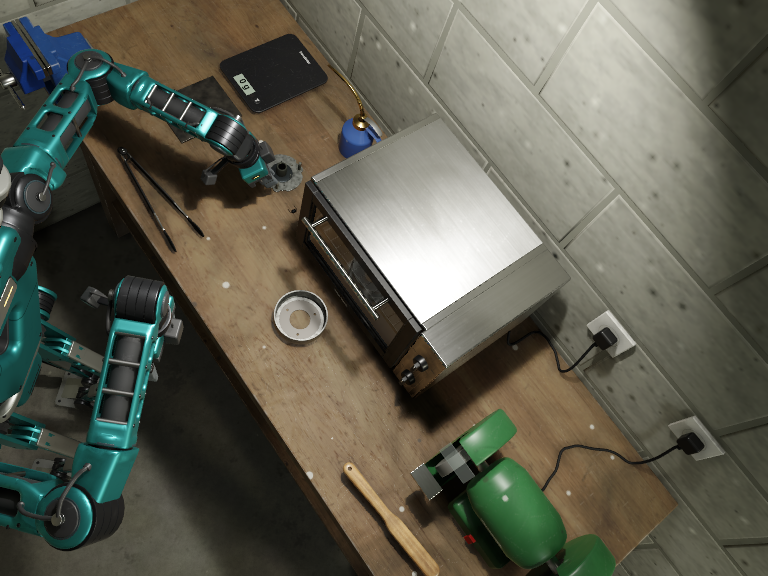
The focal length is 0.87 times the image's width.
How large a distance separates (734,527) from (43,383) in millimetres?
1938

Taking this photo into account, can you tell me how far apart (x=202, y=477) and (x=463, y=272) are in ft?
4.16

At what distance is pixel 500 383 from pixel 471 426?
0.12 metres

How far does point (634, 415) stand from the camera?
141.8cm

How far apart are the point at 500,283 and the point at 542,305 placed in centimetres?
26.8

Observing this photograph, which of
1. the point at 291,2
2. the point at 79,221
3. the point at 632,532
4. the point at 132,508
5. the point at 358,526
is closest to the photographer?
the point at 358,526

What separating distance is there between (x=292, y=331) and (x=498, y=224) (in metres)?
0.48

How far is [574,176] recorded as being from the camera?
120.3cm

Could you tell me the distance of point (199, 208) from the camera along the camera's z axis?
148.0cm

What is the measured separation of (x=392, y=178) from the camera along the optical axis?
1302mm

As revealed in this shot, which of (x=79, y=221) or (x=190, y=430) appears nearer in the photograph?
(x=190, y=430)

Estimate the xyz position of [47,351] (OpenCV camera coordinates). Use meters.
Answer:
(-0.732, 0.138, 1.459)

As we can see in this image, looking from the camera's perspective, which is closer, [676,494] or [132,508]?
[676,494]

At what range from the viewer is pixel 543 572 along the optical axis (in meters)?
1.23

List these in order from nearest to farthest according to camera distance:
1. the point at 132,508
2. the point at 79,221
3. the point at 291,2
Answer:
the point at 291,2
the point at 132,508
the point at 79,221

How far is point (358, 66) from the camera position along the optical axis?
1608 millimetres

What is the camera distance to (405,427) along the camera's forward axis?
1.39 meters

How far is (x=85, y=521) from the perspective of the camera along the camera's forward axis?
2.815 ft

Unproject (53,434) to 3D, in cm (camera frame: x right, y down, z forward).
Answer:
(-72.4, 32.1, 146.9)

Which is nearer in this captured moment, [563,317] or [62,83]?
[62,83]

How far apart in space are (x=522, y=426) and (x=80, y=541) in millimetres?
898

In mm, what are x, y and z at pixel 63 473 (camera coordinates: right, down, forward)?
(-917, 531, 1920)

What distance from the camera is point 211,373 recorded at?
2.23 metres
